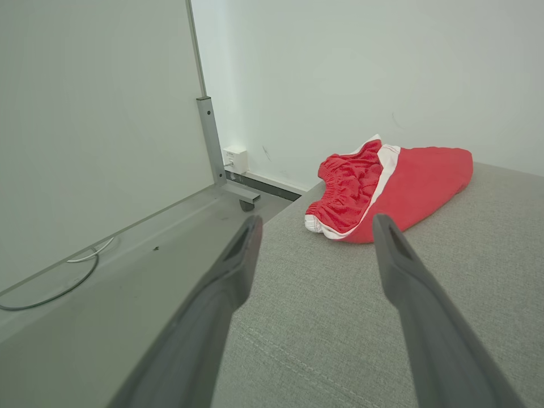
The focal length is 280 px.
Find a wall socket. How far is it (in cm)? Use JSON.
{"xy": [234, 152], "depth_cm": 105.8}
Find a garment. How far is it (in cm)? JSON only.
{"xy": [393, 180], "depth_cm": 39.1}
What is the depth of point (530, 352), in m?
0.21
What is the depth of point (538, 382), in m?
0.19
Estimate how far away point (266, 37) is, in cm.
80.8
